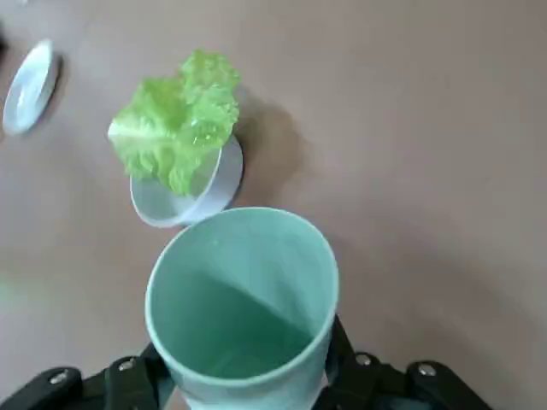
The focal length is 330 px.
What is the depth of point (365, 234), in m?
0.237
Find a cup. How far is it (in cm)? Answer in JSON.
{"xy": [242, 292], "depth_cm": 15.9}
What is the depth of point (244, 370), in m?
0.168
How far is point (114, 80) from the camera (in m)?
0.496
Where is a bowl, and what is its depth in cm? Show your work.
Position in the image: (162, 208)
Edge pixels: (136, 211), (242, 167)
Size in the image = sqrt((242 - 136)^2 + (211 - 167)^2) = 115 px
Actual size ≈ 10.6 cm
Distance from the camera = focal length * actual size / size in the image = 330 * 10.6 / 115 = 30.4 cm
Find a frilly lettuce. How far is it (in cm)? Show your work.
Position in the image: (179, 117)
Edge pixels: (135, 177), (223, 56)
Size in the image = sqrt((223 - 135)^2 + (177 - 56)^2) = 150 px
Actual size ≈ 14.4 cm
Distance from the camera = focal length * actual size / size in the image = 330 * 14.4 / 150 = 31.7 cm
